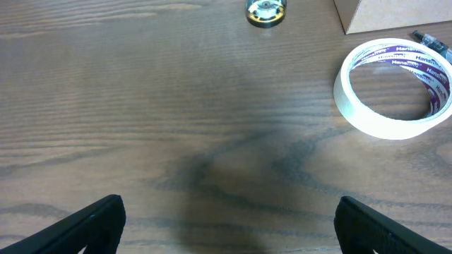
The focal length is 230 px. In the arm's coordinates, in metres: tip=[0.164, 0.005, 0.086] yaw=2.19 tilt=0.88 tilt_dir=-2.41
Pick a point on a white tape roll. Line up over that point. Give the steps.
White tape roll: at (400, 52)
Where the gripper would land: (242, 218)
Offset right in the image ~ 0.149 m
Offset up in the image ~ 0.140 m
Image right, in the arm's axes = (cos(yaw), sin(yaw)) = (cos(2.19), sin(2.19)) = (-0.580, 0.814)
Image up, in the arm's axes = (-sin(yaw), cos(yaw)) = (-0.814, -0.580)
Move = offset right * image right + offset up * image up = 0.149 * (-0.580, 0.814) + 0.140 * (-0.814, -0.580) = (-0.200, 0.040) m
Target = tip + move = (0.164, 0.005) + (-0.200, 0.040) = (-0.036, 0.045) m
Length of the move = sqrt((-0.200)**2 + 0.040**2) = 0.204 m
Lined up already (within 0.02 m)? 0.204 >= 0.02, so no
